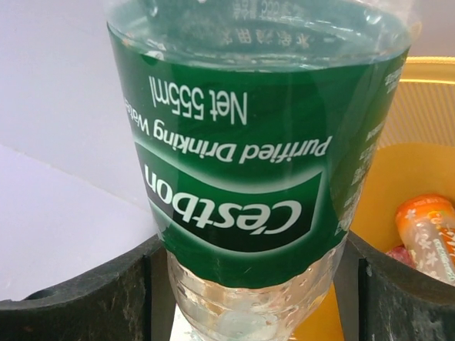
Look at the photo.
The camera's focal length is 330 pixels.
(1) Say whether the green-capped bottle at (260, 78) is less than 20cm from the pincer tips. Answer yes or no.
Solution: Yes.
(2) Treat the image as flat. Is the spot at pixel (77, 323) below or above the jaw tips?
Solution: Below.
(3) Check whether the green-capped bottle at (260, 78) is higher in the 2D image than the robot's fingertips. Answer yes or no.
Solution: Yes.
